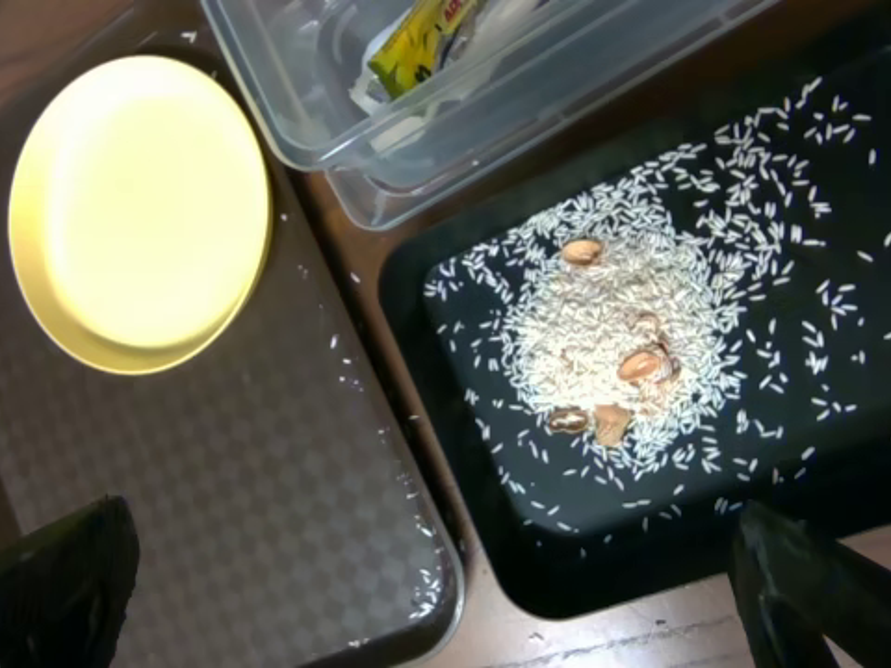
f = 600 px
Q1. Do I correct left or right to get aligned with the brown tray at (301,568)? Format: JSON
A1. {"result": "left"}

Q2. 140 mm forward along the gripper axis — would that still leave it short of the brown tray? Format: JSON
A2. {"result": true}

